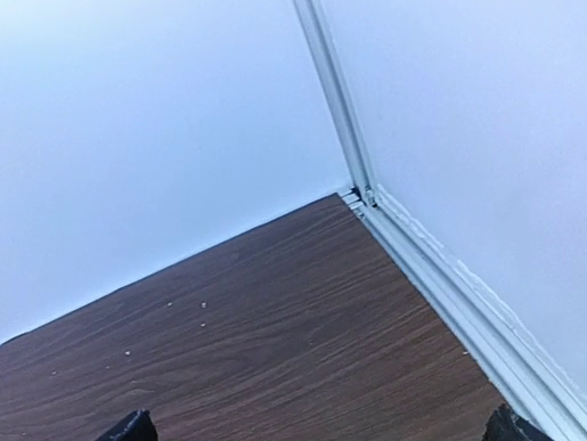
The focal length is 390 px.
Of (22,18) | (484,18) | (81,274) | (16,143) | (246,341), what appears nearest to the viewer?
(484,18)

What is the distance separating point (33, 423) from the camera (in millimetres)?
357

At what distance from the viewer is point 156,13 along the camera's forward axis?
0.444 metres

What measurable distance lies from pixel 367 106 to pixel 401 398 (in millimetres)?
354

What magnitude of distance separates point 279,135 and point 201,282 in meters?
0.234

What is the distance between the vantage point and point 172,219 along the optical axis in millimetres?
569

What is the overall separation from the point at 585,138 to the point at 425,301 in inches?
8.44

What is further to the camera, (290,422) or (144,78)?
(144,78)

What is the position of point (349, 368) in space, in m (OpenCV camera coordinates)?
(0.045, 0.122, 0.301)

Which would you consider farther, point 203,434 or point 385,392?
point 203,434

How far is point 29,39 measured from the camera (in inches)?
16.29

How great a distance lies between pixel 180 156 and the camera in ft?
1.751

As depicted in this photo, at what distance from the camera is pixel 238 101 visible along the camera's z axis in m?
0.518

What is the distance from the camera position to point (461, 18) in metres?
0.220

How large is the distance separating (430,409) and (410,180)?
25.3 cm

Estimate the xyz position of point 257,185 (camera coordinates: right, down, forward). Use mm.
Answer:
(-54, -53, 575)

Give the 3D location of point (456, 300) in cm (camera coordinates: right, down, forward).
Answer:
(14.5, 7.1, 31.9)

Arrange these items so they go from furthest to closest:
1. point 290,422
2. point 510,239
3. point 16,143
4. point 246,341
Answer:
point 16,143
point 246,341
point 290,422
point 510,239

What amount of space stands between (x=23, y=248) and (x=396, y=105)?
0.597 meters

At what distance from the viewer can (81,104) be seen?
472 millimetres

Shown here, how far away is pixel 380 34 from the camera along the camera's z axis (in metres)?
0.360

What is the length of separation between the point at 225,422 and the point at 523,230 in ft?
0.915

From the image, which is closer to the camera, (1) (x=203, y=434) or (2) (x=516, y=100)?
(2) (x=516, y=100)
